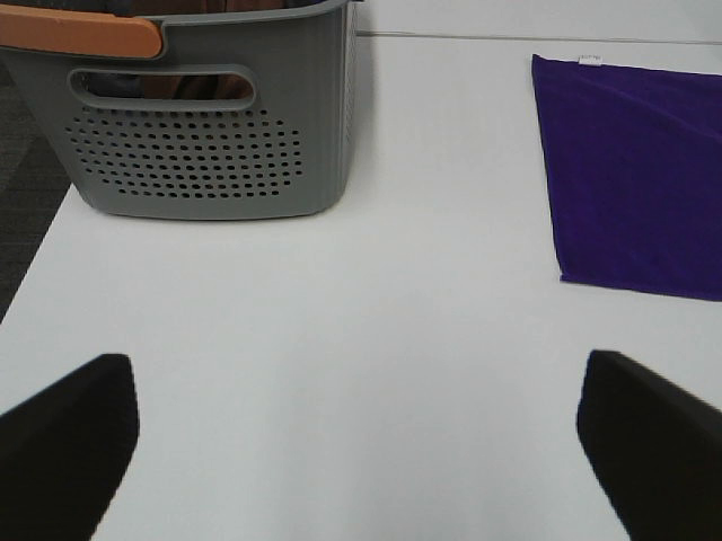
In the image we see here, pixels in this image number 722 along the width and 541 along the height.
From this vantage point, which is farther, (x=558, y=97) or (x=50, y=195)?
(x=50, y=195)

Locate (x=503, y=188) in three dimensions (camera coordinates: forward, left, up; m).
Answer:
(0.513, -0.133, 0.052)

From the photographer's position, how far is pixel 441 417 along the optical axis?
0.370 metres

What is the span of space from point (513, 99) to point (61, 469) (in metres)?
0.584

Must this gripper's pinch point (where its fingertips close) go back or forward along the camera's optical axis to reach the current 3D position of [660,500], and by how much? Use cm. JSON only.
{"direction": "back", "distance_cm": 2.6}

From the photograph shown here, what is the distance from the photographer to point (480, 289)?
0.439m

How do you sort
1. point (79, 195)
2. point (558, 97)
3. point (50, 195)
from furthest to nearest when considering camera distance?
point (50, 195) > point (558, 97) > point (79, 195)

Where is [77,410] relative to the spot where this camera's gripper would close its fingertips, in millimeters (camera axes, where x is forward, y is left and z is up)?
(-24, 48, 3)

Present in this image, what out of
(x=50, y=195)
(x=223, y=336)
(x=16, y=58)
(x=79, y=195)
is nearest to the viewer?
(x=16, y=58)

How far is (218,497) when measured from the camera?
33.5cm

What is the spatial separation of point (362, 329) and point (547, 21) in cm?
50.9

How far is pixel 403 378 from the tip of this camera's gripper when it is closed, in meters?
0.275

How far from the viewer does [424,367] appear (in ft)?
1.290

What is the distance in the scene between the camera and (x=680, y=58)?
65.7 cm

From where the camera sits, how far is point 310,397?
0.377m

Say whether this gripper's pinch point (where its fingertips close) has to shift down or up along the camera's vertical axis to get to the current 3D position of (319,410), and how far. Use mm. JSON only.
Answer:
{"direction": "down", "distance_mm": 78}

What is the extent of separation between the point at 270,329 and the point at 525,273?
207 mm

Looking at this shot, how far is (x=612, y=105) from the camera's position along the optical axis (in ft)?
1.944

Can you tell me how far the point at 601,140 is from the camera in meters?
0.556

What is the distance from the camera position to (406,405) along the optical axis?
0.375 meters

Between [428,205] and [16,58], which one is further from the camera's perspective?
[428,205]

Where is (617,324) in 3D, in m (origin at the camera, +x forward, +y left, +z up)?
(0.421, -0.194, -0.059)

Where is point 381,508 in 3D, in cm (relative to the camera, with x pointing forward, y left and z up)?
(33.3, -1.4, -15.6)

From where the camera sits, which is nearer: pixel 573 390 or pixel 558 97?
pixel 573 390

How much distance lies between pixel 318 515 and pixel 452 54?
0.519 metres

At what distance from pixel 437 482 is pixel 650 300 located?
0.739 feet

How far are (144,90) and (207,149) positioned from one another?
5.6 centimetres
